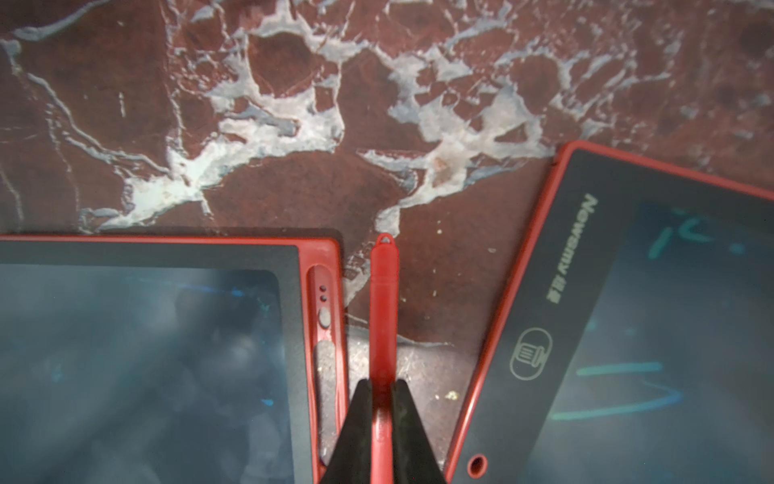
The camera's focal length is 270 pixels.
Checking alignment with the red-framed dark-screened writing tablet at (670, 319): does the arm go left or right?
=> right
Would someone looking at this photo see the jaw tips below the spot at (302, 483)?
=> no
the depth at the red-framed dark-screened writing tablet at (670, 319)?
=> roughly 9.7 cm
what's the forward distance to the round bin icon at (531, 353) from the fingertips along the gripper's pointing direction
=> roughly 1.2 cm
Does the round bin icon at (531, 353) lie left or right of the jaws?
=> right
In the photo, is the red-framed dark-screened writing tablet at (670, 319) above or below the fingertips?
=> above
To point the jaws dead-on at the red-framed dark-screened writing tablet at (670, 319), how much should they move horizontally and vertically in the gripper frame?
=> 10.3 cm right, then 2.0 cm up
